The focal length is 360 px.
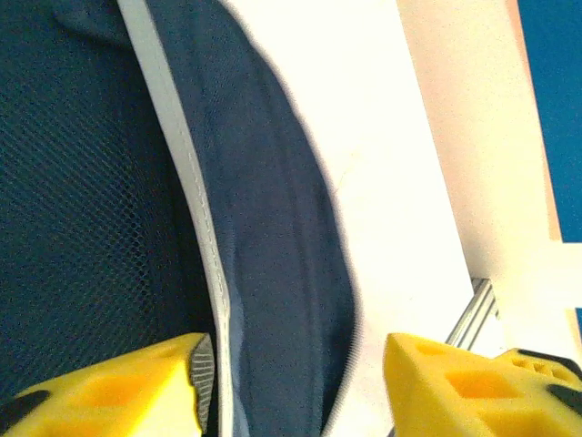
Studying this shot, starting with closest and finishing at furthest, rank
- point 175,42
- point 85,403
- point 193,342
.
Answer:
1. point 85,403
2. point 193,342
3. point 175,42

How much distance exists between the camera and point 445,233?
1.852 ft

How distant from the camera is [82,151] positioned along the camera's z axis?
14.7 cm

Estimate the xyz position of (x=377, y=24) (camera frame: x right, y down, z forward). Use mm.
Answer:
(114, -255, 468)

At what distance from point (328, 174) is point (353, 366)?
215mm

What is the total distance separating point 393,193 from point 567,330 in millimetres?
460

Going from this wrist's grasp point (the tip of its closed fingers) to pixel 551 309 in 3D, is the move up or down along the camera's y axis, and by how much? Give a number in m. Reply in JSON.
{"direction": "down", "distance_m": 0.130}

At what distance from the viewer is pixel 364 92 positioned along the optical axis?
1.443 ft

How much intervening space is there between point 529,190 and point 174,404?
650 mm

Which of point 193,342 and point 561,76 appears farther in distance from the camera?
point 561,76

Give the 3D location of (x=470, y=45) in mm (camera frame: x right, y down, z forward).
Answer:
(269, -259, 531)

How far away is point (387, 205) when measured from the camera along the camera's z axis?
0.460 m

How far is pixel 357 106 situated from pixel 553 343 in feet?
1.969

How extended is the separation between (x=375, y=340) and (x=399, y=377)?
1.213 ft

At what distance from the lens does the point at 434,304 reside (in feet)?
1.735

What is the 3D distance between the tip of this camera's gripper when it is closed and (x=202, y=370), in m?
0.024

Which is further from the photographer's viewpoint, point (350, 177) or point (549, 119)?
point (549, 119)

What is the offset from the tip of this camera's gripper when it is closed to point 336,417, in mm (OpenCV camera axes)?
(45, 174, 280)

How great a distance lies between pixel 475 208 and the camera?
641mm

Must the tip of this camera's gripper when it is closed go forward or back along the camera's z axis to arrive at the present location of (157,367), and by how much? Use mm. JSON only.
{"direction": "back", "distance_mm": 21}

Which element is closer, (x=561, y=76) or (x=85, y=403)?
(x=85, y=403)

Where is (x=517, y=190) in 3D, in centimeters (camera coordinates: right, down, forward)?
(37.1, -4.5, 58.1)

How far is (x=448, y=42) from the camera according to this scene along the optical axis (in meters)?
0.548

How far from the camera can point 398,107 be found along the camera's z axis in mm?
492

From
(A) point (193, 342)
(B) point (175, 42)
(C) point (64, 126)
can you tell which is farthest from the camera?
(B) point (175, 42)

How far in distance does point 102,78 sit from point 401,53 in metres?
0.458

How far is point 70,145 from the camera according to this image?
0.145 meters
